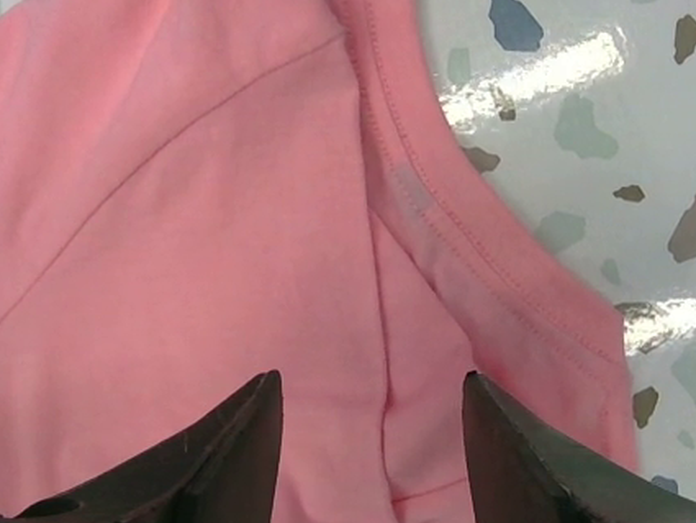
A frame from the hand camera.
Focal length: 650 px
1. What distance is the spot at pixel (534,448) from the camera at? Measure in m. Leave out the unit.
0.095
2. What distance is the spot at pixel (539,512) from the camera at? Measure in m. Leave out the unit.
0.077
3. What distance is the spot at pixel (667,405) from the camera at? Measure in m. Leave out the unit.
0.196
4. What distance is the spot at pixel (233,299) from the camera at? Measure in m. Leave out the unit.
0.222
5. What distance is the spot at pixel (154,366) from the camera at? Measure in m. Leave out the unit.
0.231
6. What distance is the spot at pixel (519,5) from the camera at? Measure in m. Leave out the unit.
0.193
